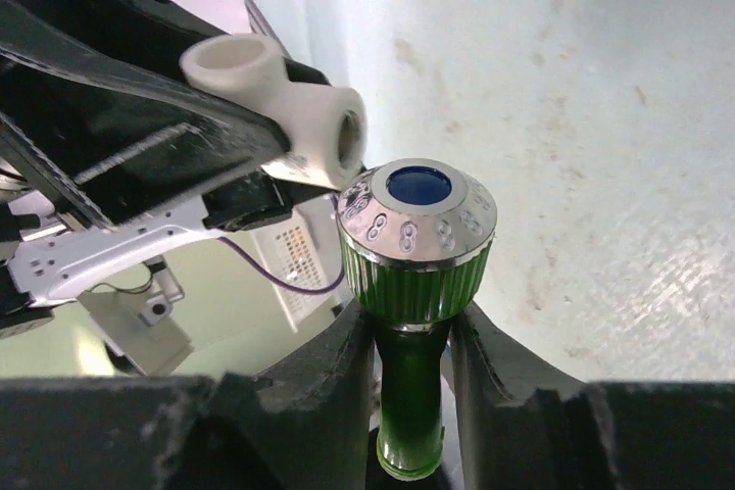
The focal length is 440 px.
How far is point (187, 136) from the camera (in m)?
0.154
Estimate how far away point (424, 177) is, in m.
0.108
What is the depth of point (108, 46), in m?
0.177
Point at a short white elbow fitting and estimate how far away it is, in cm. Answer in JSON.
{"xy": [232, 65], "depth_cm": 15.8}
